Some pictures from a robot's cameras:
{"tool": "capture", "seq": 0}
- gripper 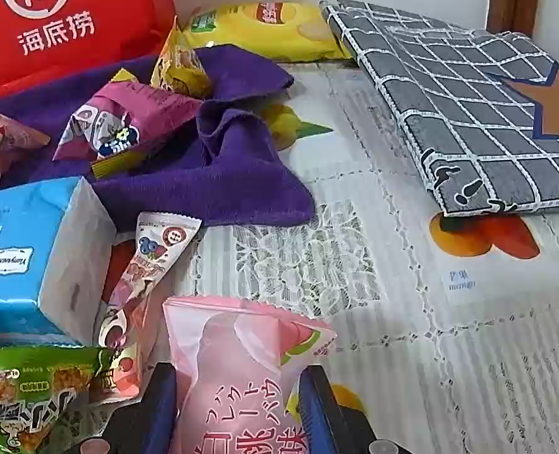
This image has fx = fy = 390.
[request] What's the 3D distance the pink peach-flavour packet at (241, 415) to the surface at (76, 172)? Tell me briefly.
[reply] My estimate is 264 millimeters.
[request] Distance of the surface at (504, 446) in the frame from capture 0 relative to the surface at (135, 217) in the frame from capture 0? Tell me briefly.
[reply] roughly 244 millimeters
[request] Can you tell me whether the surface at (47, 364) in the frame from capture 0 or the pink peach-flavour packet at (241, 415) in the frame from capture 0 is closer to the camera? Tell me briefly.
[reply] The nearer one is the pink peach-flavour packet at (241, 415) in the frame from capture 0.
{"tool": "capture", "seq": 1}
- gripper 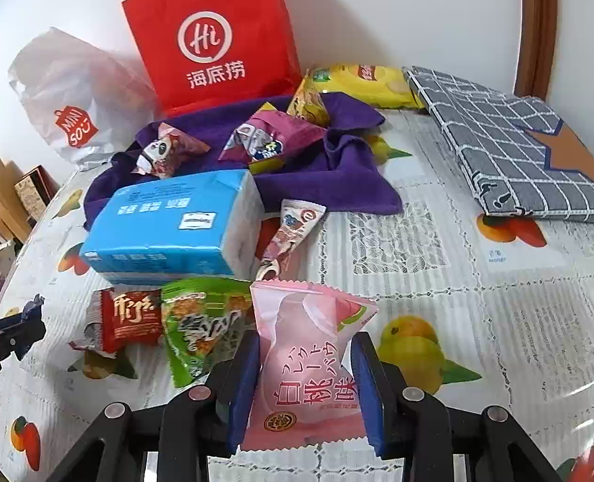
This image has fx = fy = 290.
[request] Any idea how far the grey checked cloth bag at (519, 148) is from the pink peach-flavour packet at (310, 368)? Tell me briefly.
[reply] The distance is about 363 millimeters.
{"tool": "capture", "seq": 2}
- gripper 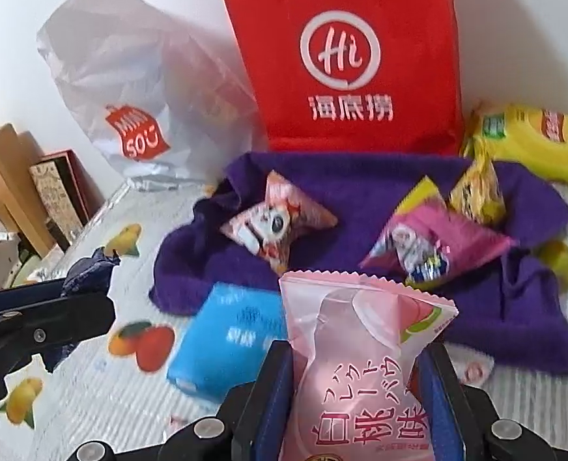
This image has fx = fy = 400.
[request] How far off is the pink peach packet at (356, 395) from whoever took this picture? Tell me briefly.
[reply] 93 millimeters, roughly.
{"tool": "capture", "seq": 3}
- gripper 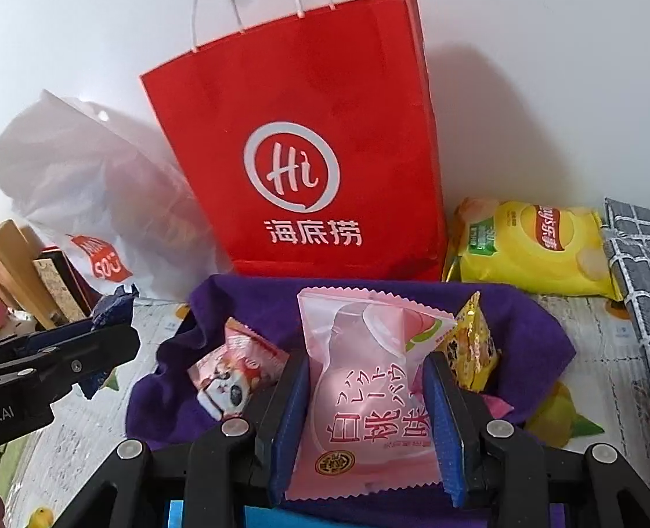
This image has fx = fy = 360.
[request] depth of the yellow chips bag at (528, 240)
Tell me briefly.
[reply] Estimated at 301 millimeters.
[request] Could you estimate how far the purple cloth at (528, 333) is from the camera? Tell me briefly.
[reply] 248 millimeters or so.
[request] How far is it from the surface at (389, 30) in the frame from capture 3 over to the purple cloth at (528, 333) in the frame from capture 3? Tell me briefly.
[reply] The distance is about 243 millimeters.
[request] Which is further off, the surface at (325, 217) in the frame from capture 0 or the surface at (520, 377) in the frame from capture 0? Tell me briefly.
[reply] The surface at (325, 217) in the frame from capture 0 is the more distant one.
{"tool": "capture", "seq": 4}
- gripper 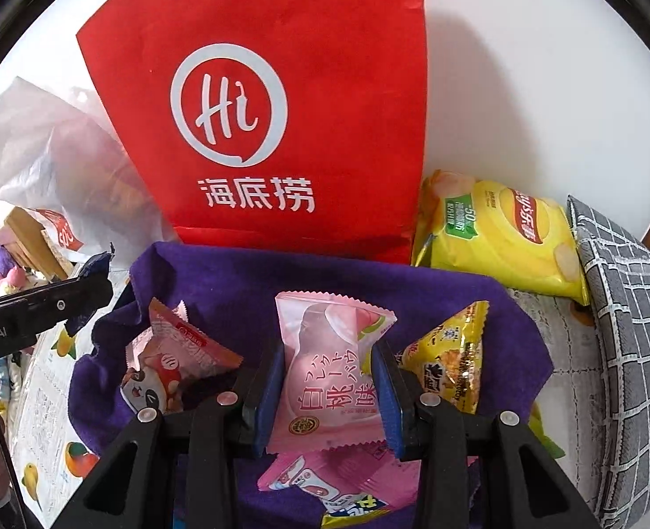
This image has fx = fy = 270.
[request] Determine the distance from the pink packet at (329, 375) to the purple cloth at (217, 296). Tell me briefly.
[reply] Just about 171 millimeters.
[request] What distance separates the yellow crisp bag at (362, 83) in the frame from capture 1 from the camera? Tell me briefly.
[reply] Roughly 382 millimeters from the viewpoint.
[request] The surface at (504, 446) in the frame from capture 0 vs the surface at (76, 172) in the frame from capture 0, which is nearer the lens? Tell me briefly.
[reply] It's the surface at (504, 446) in the frame from capture 0.
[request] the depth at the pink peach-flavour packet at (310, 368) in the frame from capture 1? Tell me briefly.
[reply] Approximately 91 millimeters.
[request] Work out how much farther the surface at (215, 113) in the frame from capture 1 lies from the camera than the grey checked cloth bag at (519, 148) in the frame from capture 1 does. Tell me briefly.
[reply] 138 millimeters more distance.
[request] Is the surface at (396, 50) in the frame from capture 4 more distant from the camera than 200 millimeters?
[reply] no
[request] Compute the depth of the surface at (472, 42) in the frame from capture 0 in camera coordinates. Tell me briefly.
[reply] I'd estimate 398 millimeters.
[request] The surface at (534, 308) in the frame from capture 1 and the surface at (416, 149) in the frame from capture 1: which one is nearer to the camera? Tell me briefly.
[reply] The nearer one is the surface at (534, 308) in the frame from capture 1.
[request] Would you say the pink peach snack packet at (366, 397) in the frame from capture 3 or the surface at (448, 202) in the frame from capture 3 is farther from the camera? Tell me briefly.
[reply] That's the surface at (448, 202) in the frame from capture 3.
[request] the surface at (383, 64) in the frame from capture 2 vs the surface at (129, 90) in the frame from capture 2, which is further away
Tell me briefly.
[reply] The surface at (129, 90) in the frame from capture 2 is more distant.
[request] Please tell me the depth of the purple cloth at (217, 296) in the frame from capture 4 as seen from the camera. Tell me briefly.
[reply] Estimated at 233 millimeters.
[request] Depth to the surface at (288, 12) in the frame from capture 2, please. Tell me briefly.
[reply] Approximately 358 millimeters.
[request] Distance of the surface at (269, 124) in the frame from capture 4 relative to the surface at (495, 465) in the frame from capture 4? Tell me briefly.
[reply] Best guess: 175 millimeters.
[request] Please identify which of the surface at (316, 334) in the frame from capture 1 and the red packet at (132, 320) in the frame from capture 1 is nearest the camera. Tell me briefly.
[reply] That's the surface at (316, 334) in the frame from capture 1.
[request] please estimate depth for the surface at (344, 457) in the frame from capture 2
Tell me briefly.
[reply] It's 89 millimeters away.
